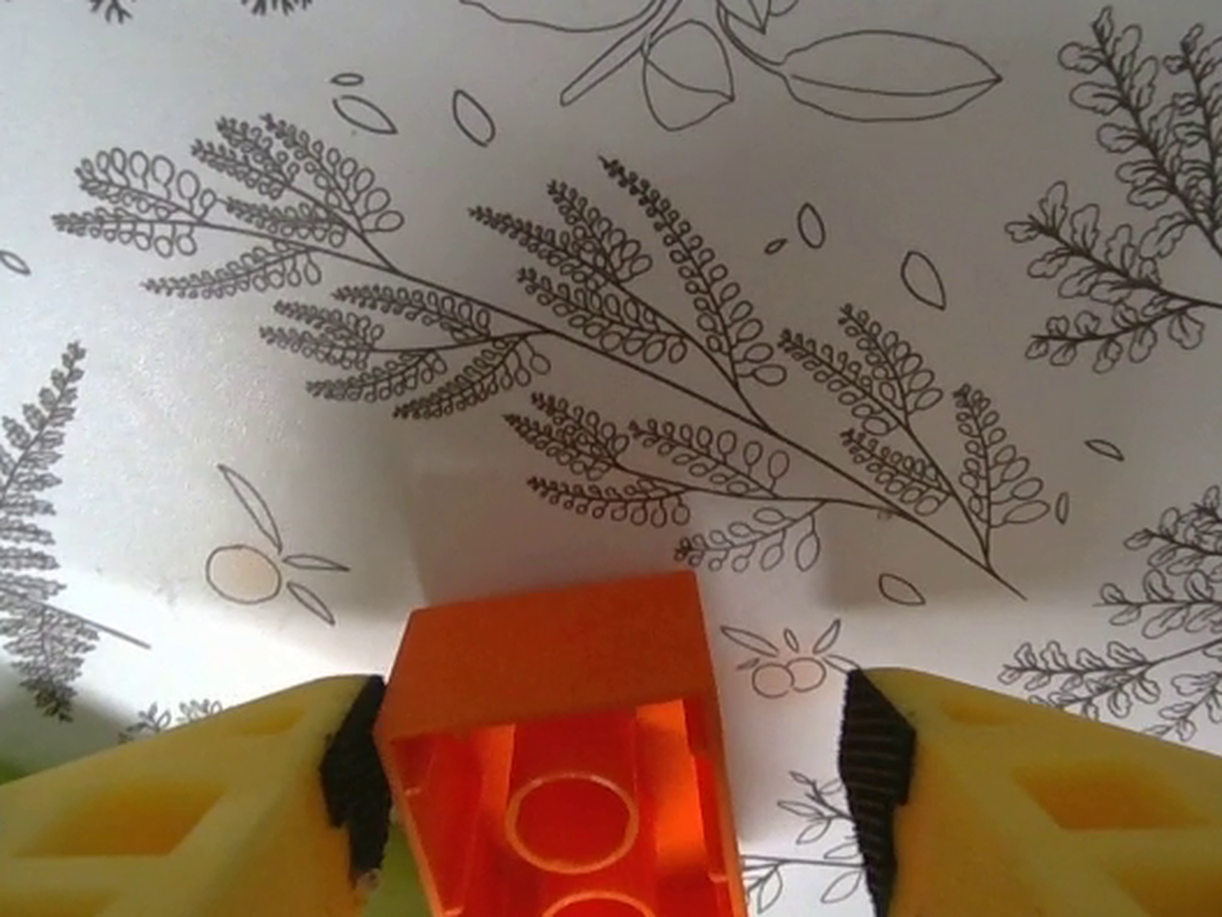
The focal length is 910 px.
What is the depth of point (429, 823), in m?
0.087
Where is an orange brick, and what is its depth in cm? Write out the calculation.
Pixel: (568, 767)
Endpoints: (395, 791), (723, 746)
Size in pixels = √((723 - 395)² + (791 - 746)²) = 331 px
Real size ≈ 3.1 cm
Depth = focal length × real size / size in pixels = 910 × 3.1 / 331 = 8.5 cm
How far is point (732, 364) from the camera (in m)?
0.095
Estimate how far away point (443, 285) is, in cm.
9.2
